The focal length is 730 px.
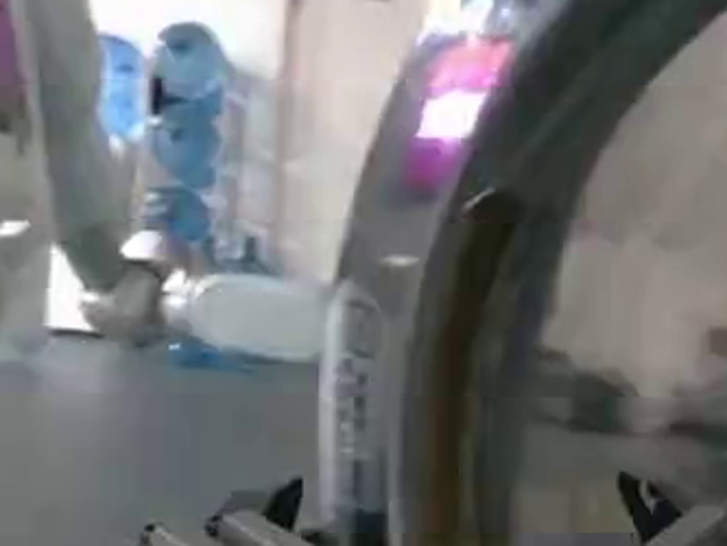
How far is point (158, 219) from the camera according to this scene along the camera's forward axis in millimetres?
1820

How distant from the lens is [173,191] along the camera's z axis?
1.833 meters

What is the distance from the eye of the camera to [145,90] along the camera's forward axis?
1827 mm

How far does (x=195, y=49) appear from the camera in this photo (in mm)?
1821

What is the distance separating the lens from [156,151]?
5.989 feet
